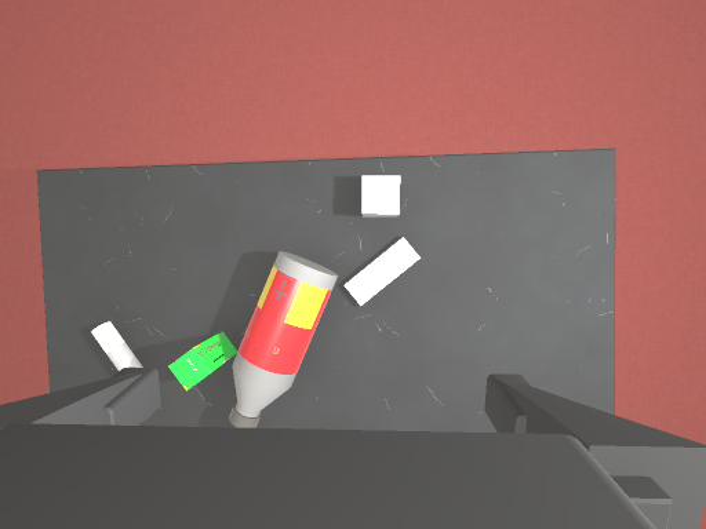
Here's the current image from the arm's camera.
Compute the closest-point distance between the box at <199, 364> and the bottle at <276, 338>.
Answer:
approx. 7 mm
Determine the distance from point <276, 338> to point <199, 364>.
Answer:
approx. 77 mm
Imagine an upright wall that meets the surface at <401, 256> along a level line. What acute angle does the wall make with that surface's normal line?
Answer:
approx. 0 deg
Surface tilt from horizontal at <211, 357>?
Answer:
approx. 89 deg
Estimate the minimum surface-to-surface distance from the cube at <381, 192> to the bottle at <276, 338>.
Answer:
approx. 67 mm
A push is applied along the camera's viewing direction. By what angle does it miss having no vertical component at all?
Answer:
approx. 86 deg
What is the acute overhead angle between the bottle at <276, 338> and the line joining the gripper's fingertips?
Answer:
approx. 68 deg
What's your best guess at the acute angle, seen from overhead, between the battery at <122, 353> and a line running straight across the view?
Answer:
approx. 55 deg
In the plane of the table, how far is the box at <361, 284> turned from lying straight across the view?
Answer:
approx. 39 deg
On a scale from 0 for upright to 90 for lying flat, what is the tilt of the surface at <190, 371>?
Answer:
approx. 90 deg
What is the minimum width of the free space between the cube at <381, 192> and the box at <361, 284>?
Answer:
approx. 22 mm
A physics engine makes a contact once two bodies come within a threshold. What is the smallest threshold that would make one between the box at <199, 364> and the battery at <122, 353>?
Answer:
approx. 66 mm
